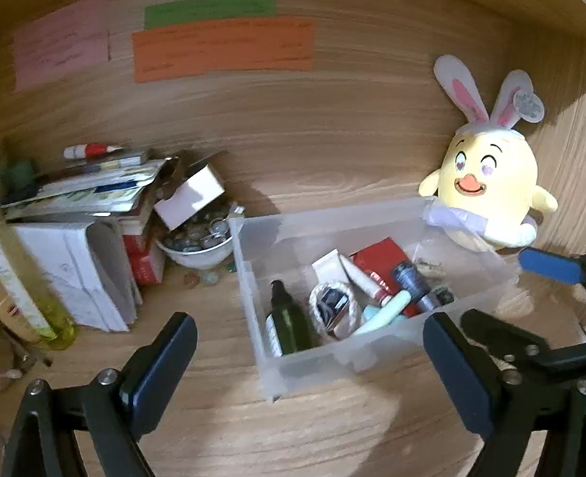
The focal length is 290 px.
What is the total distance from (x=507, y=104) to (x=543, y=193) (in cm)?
14.2

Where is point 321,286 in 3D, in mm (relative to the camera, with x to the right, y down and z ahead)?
(27, 47, 282)

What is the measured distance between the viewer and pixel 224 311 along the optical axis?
295 mm

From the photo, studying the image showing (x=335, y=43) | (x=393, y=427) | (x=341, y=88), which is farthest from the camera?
(x=341, y=88)

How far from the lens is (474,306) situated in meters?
0.223

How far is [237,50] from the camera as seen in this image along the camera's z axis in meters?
0.269

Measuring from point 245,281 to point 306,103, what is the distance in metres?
0.225

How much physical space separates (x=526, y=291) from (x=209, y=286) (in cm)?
41.5

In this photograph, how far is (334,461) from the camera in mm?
177

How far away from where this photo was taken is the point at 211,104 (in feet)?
0.992

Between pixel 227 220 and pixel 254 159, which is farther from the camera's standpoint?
pixel 254 159

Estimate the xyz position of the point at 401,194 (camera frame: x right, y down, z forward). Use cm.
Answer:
(17.1, -7.0, 43.8)

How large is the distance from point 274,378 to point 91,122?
33.8cm

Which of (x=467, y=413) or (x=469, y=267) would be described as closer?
(x=467, y=413)

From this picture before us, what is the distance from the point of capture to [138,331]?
0.267 meters

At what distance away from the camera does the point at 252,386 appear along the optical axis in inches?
9.09

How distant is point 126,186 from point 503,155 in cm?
41.6

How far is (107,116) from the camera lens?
273mm

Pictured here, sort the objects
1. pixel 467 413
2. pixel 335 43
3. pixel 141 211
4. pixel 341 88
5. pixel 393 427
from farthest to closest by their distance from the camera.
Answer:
pixel 341 88, pixel 335 43, pixel 141 211, pixel 393 427, pixel 467 413

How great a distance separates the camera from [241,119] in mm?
321

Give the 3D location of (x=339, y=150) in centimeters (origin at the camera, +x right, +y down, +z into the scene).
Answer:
(6.1, -11.6, 37.3)

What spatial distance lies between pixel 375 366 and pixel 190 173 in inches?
10.25

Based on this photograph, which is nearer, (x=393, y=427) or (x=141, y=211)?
(x=393, y=427)
